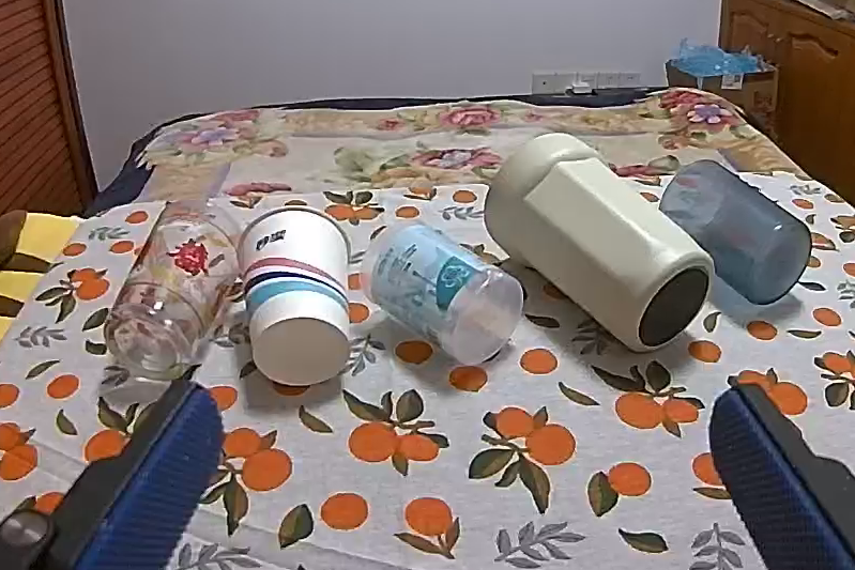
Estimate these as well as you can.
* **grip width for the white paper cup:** 6 centimeters
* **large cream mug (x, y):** <598, 241>
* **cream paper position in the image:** no cream paper in this image
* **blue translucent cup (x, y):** <737, 235>
